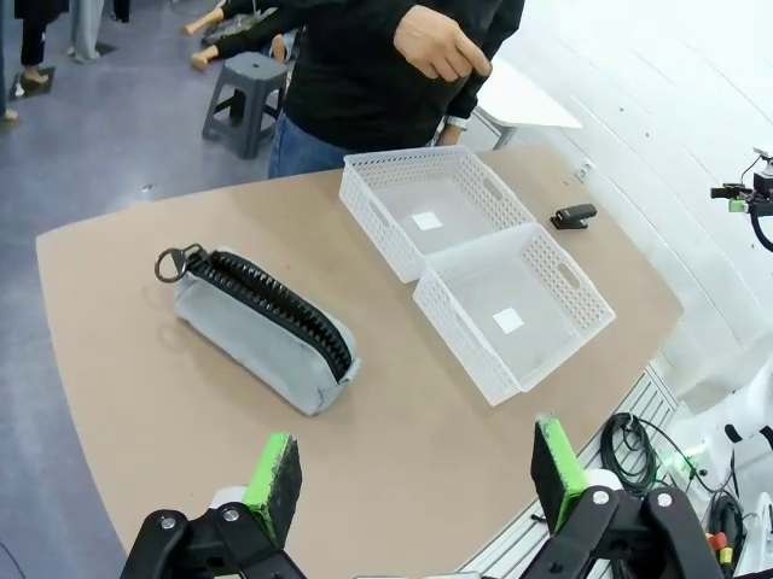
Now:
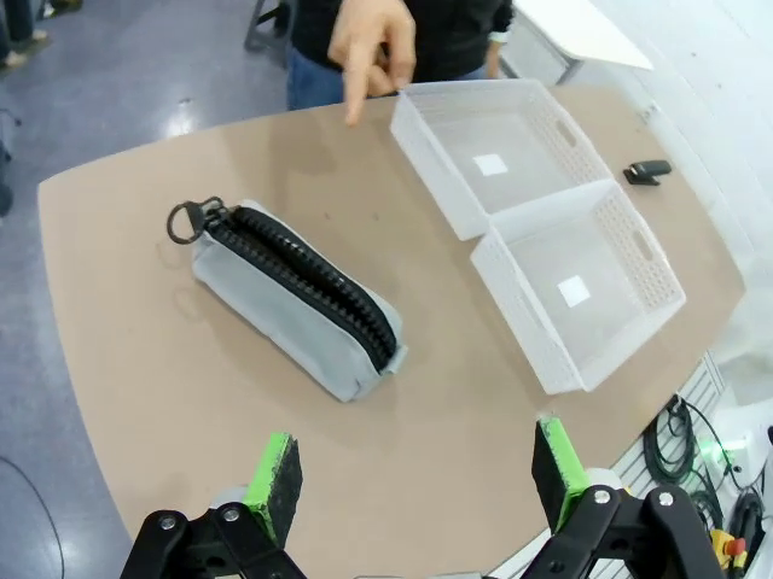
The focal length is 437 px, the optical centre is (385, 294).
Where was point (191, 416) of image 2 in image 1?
[176, 430]
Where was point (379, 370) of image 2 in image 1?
[338, 380]
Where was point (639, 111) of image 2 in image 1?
[575, 171]
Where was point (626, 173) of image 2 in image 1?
[552, 219]
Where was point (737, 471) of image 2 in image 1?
[703, 474]
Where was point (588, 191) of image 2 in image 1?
[513, 232]
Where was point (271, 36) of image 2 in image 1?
[227, 125]
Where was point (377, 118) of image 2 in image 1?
[328, 187]
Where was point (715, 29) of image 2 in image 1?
[639, 80]
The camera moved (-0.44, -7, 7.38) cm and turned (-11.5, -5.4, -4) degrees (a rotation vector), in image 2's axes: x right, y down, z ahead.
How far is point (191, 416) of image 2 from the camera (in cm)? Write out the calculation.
Match in image 1: (176, 430)
Lens distortion: too large to triangulate
Depth by eye ≈ 36.3 cm
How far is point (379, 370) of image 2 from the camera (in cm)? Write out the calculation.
Match in image 1: (338, 380)
Lens distortion: small
Without the rotation = (338, 380) rotated by (11.5, 5.4, 4) degrees = (377, 289)
Disparity in y = 289 - 370 = -81 px
Pixels from centre = 289 - 294 = -5 px
Depth = (focal length · move down - pixels from centre · move ahead) / disparity = (437 · (-7) - (-5) · 7.38) / (-81) = (-3059 - (-36.9)) / (-81) = -3022.1 / (-81) = 37.3 cm
